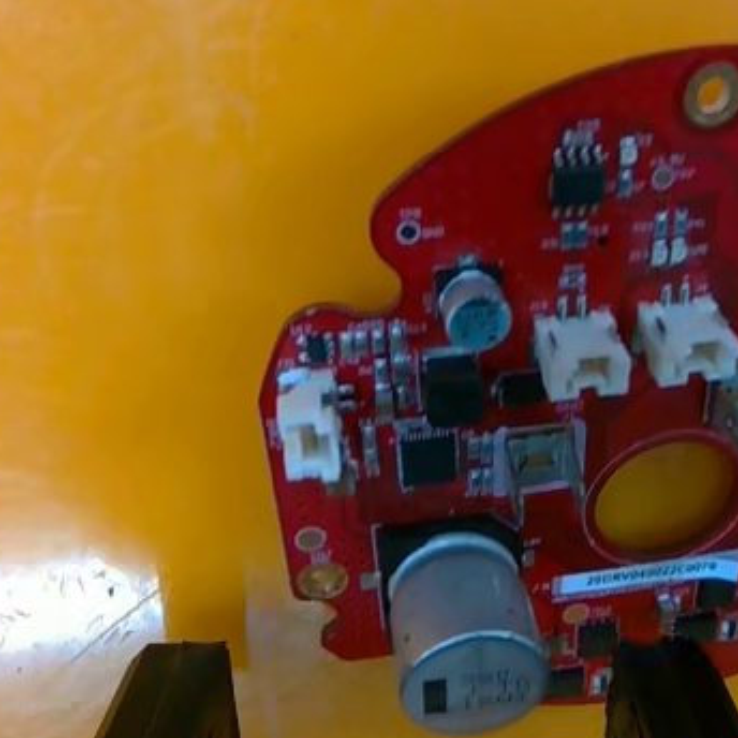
**Question:** gripper aperture needed for the silver cylindrical component @ <464, 636>?
**Answer:** 1.5 centimeters.

**Question:** How much distance separates the camera from the silver cylindrical component @ <464, 636>?
**Answer:** 8.6 centimeters.

